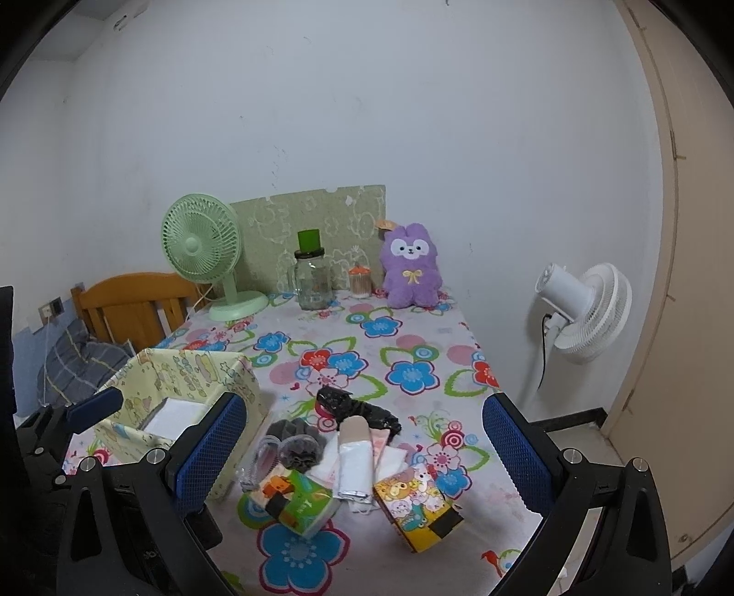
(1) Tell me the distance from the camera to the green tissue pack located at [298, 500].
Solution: 21.3 centimeters
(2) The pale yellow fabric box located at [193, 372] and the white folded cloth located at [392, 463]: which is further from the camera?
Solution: the pale yellow fabric box
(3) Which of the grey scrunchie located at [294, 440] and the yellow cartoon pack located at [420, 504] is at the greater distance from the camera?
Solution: the grey scrunchie
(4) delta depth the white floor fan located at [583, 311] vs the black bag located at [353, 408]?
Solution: 23.8 centimeters
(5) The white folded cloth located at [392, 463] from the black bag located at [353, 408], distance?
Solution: 9.0 centimeters
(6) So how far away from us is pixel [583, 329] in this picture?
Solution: 54.9 centimeters
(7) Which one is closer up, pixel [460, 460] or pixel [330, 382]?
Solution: pixel [460, 460]
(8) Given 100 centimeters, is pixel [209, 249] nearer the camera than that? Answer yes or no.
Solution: yes
